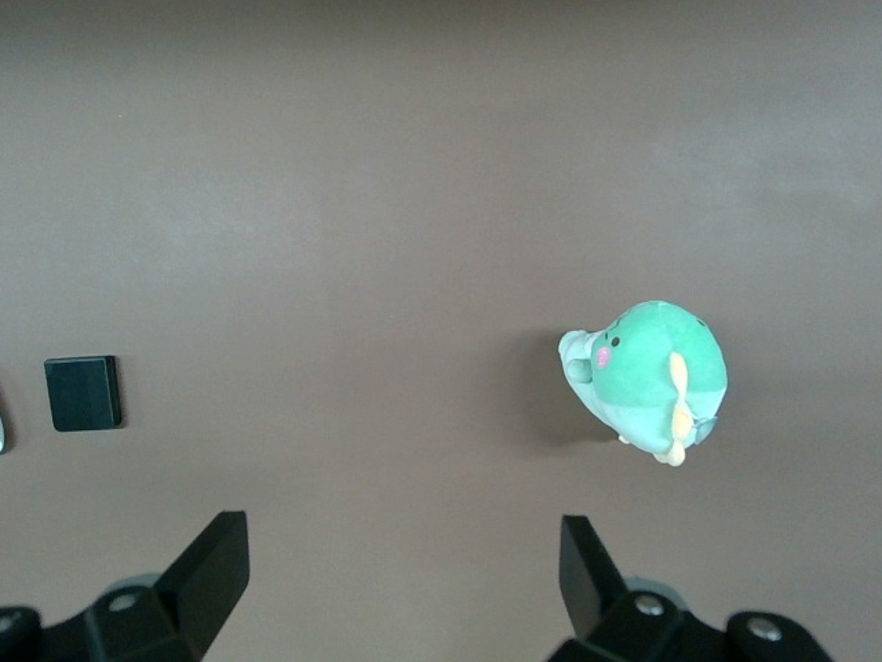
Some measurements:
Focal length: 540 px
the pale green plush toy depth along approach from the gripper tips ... 24.3 centimeters.
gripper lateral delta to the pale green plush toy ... Right by 16.9 centimeters.
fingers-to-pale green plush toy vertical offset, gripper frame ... Up by 0.1 centimeters.
